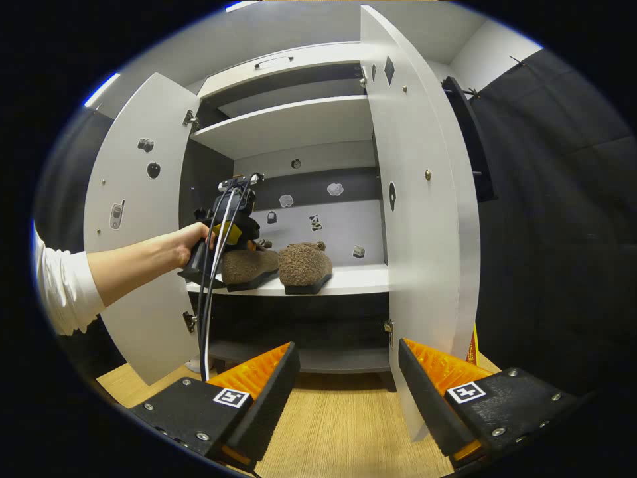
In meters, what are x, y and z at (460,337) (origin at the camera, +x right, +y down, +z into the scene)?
(0.086, 0.070, 0.094)

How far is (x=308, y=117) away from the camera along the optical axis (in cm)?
46.5

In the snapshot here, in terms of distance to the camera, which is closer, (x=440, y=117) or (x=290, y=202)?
(x=440, y=117)

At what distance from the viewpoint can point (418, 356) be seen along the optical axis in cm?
10.5

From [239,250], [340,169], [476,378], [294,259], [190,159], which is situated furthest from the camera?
[340,169]

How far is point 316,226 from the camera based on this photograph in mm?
664

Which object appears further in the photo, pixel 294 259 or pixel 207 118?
pixel 207 118

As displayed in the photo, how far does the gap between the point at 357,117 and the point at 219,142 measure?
0.413 meters

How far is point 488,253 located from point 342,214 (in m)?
0.658

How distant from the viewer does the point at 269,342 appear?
0.485m

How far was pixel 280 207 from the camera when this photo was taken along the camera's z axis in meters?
0.679

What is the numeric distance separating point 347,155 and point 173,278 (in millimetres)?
637

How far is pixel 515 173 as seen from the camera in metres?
0.552

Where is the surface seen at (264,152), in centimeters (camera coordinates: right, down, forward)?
(-19.8, -34.4, 67.1)

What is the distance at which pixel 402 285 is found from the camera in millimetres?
238

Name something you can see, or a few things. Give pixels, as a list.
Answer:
- wooden floor (343,425)

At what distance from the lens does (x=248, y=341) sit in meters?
0.485

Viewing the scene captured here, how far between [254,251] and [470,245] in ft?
1.268
